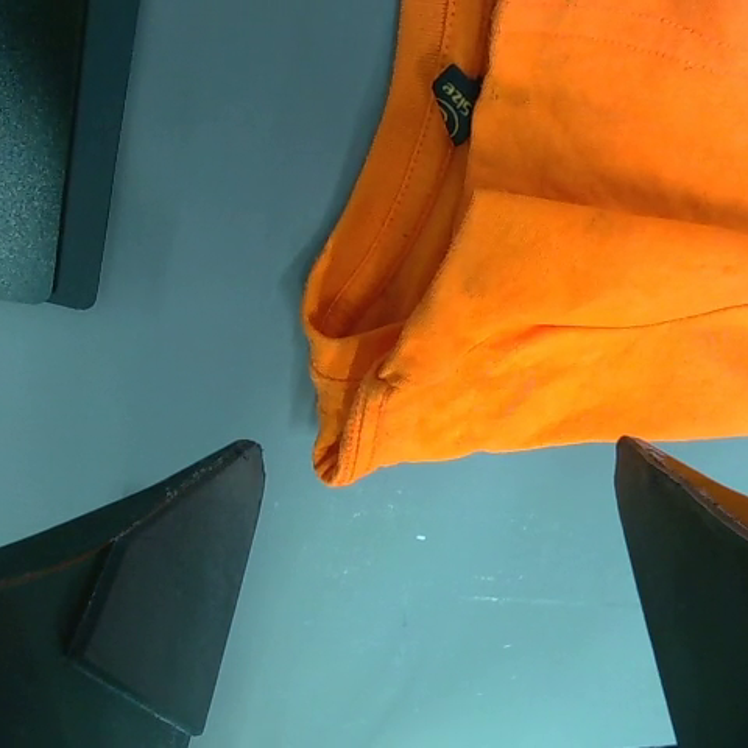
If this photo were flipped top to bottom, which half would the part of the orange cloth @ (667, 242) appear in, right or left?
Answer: Right
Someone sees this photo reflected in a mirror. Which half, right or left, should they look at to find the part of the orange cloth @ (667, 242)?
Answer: Left
